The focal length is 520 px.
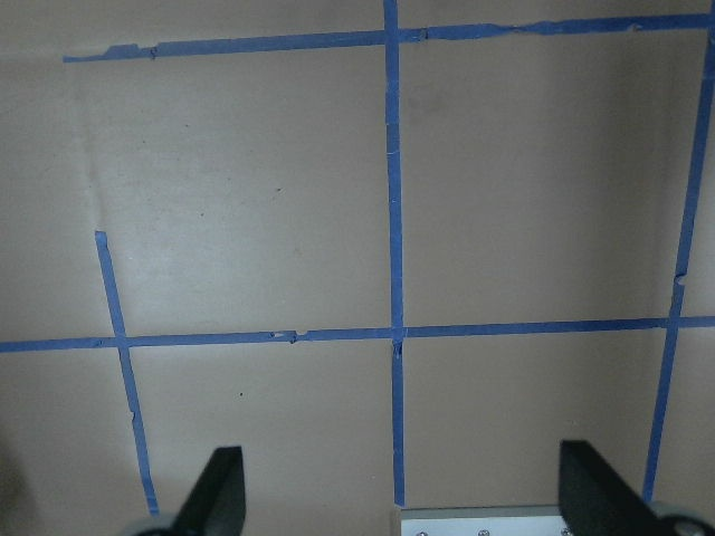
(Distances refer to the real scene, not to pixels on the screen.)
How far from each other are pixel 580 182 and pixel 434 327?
168mm

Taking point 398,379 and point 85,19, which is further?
point 398,379

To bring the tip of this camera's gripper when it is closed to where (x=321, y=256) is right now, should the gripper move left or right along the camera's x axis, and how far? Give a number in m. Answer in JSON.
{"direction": "left", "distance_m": 0.044}

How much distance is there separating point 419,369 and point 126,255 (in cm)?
27.1

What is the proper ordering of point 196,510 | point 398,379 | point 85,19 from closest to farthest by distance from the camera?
point 196,510 < point 85,19 < point 398,379

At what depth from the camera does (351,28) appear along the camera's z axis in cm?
38.2

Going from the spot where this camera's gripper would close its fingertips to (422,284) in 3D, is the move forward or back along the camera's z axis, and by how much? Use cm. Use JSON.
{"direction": "forward", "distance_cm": 28.1}

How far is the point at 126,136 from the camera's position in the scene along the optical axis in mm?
409

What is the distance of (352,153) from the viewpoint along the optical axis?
1.344 ft

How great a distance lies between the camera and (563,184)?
41.4 centimetres

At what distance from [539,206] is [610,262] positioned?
0.263 feet

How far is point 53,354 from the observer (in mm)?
468

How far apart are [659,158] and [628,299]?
0.12 meters

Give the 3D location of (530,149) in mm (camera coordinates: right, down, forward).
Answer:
(133, -93, 406)

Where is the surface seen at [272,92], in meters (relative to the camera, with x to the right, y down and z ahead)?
(-0.067, -0.134, 0.397)

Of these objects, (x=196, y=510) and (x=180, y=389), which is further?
(x=180, y=389)

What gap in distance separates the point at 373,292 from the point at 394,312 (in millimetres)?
26

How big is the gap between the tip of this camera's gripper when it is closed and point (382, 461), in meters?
0.36

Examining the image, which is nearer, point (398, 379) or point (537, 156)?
point (537, 156)

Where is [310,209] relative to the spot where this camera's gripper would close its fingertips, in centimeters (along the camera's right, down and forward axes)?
(-5.2, -10.6, 26.4)

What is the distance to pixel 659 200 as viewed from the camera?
417mm

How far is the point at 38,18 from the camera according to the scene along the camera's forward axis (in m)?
0.38

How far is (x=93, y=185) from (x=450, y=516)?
0.44m

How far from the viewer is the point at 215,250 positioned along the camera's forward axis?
0.44 metres

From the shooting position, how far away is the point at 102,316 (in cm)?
45.6

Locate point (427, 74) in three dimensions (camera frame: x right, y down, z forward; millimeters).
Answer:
(51, -146, 391)

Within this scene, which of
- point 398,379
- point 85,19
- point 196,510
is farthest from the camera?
point 398,379
